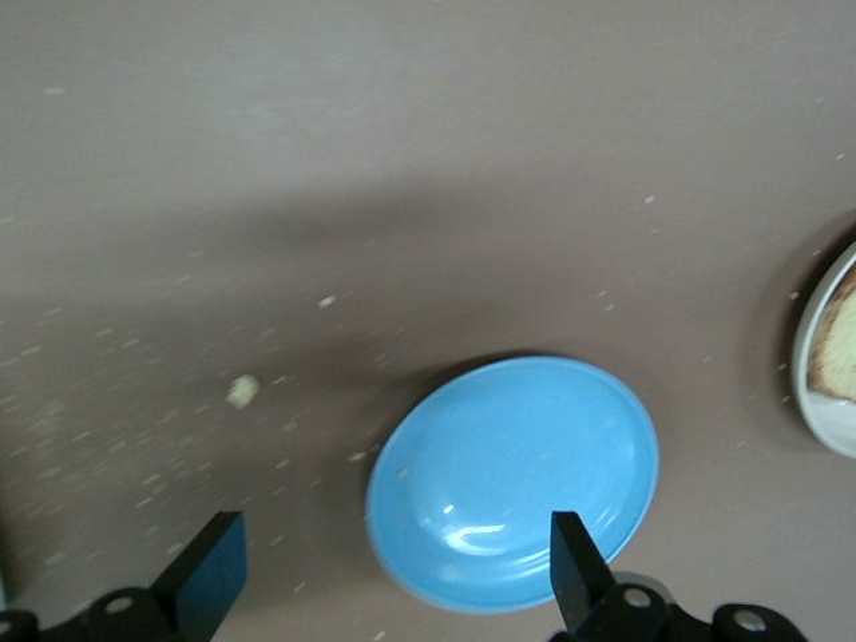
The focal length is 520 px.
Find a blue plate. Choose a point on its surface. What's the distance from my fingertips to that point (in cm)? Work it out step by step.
Where the fingertips would meet: at (399, 522), depth ≈ 16.4 cm
Blue plate: at (527, 438), depth ≈ 35.5 cm
Forward = object depth - fingertip depth = 35.5 - 16.4 = 19.1 cm
Right of the fingertips ≈ 7.6 cm
Down from the fingertips ≈ 1.4 cm
Total distance = sqrt(forward^2 + right^2 + down^2) = sqrt(19.1^2 + 7.6^2 + 1.4^2) = 20.6 cm
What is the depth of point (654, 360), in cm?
36.0
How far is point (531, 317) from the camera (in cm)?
33.3
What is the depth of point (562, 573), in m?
0.135
